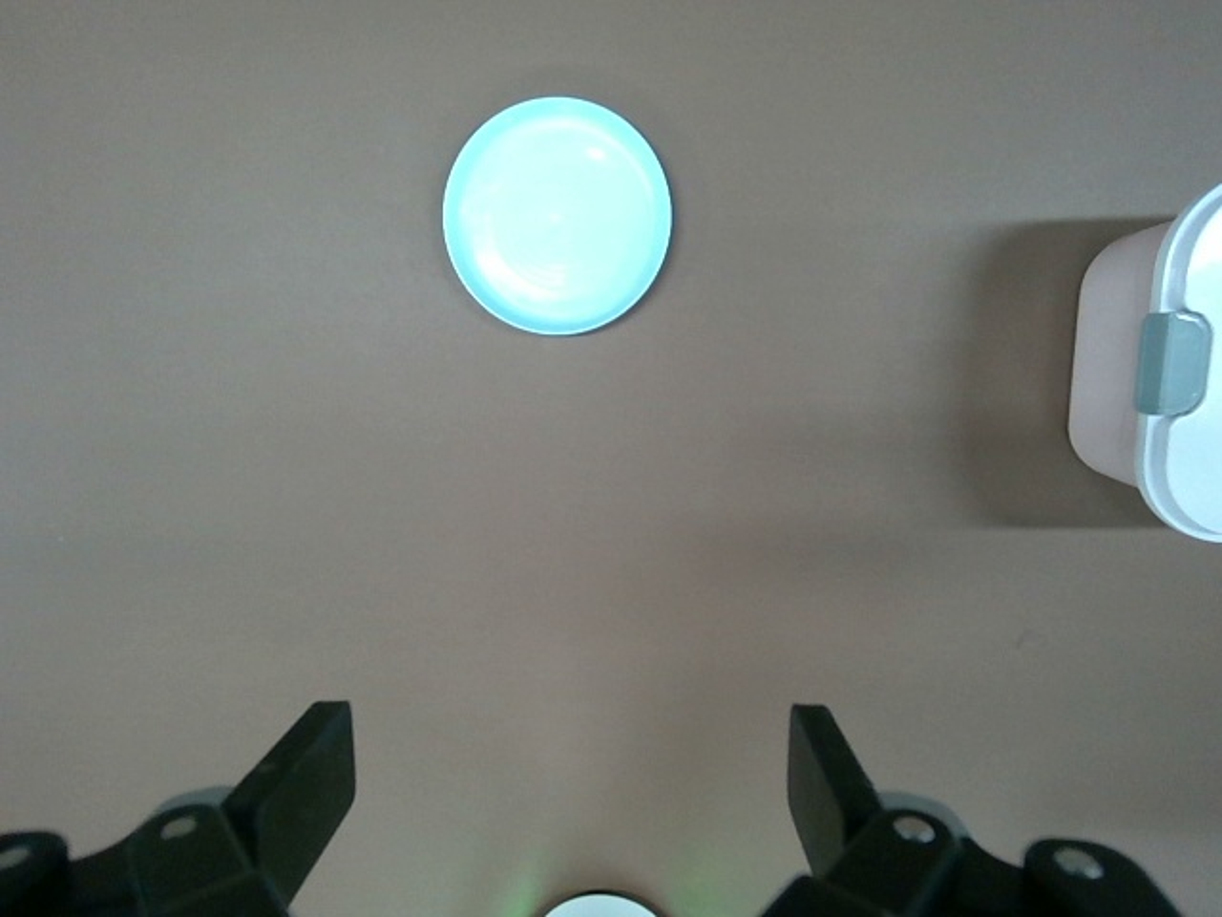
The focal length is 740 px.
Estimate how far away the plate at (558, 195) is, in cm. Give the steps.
True size ≈ 18.4 cm
Edges: (557, 98), (557, 333)
Size in pixels = 333 − 98 = 235 px
Distance from the camera = focal length × true size ÷ size in pixels = 740 × 18.4 ÷ 235 = 57.9 cm
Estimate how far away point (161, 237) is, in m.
0.626
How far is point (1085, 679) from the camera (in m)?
0.666
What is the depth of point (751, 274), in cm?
61.6
